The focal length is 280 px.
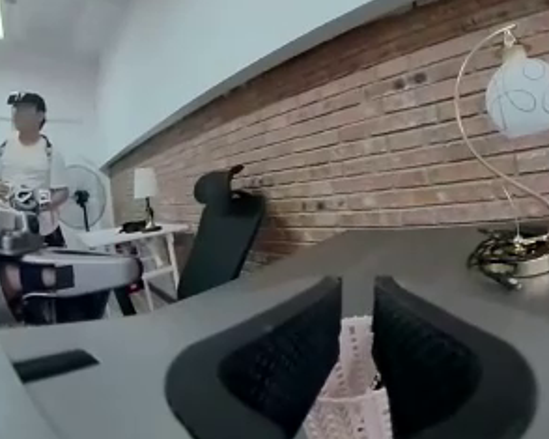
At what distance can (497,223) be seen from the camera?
583 millimetres

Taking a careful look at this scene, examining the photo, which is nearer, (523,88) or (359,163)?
(523,88)

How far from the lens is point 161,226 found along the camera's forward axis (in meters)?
1.84

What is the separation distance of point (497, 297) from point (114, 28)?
14.154ft

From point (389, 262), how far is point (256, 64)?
89.6 centimetres

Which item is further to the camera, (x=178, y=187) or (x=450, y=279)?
(x=178, y=187)

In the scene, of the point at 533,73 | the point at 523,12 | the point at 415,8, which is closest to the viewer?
the point at 533,73

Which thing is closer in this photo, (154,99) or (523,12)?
(523,12)

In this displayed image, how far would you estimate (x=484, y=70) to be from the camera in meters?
0.51

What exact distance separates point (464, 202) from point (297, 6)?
0.84 m

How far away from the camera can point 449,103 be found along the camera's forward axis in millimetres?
611

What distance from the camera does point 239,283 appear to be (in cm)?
67.6

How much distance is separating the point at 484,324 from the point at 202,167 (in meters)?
1.64

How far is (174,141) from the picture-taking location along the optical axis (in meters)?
2.00

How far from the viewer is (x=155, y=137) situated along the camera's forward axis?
229.3 centimetres

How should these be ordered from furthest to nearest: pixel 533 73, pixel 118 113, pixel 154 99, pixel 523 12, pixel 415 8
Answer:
1. pixel 118 113
2. pixel 154 99
3. pixel 415 8
4. pixel 523 12
5. pixel 533 73

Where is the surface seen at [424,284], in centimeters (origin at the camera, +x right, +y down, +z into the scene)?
(24.3, 12.2, 43.9)

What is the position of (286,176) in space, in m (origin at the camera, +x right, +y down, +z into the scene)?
(0.046, -0.173, 1.165)

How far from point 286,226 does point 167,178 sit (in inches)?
53.22

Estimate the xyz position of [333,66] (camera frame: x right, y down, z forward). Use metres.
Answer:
(0.186, -0.533, 0.877)

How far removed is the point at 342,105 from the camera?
0.88m

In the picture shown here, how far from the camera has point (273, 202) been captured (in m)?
1.26

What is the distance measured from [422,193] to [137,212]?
2943 millimetres
